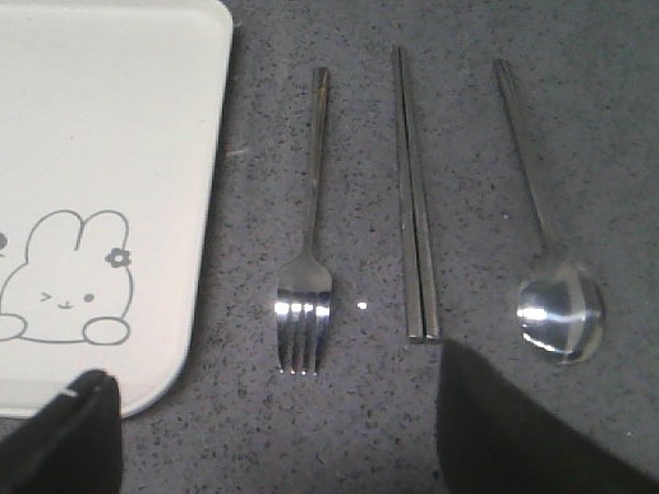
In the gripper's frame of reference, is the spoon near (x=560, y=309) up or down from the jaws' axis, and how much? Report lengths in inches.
down: 2.2

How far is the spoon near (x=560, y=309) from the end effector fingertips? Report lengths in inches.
8.0

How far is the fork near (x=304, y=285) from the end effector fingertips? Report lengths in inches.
6.6

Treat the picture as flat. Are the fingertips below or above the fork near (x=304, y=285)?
below

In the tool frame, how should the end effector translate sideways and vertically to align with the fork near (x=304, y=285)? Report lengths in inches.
right: 0.4 and down: 1.9

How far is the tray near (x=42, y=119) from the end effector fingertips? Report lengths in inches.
11.1

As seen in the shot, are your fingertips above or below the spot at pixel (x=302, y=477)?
above

